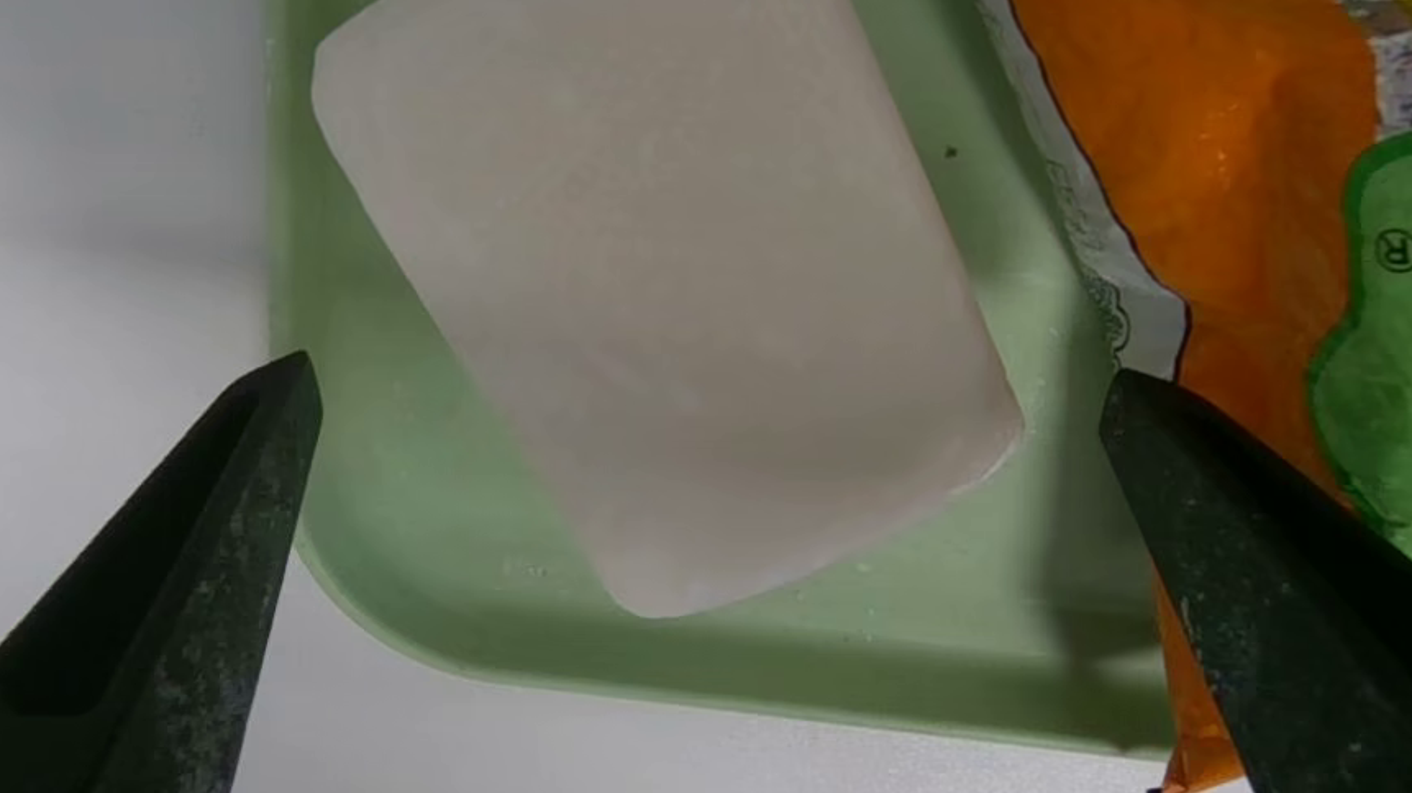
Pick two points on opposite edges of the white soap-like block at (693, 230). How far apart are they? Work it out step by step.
True span ≈ 5.8 cm
Edges: (465, 366), (898, 109)
Span in pixels = √((898 − 465)² + (366 − 109)²) = 504 px
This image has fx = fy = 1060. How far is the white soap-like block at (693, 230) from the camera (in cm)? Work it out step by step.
Distance from the camera = focal length × true span ÷ span in pixels = 1060 × 5.8 ÷ 504 = 12.2 cm
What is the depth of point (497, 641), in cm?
17.6
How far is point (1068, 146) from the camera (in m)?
0.12
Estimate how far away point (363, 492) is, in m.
0.17
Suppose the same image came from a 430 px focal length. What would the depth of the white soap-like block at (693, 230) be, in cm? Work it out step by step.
Distance from the camera = focal length × true span ÷ span in pixels = 430 × 5.8 ÷ 504 = 4.9 cm
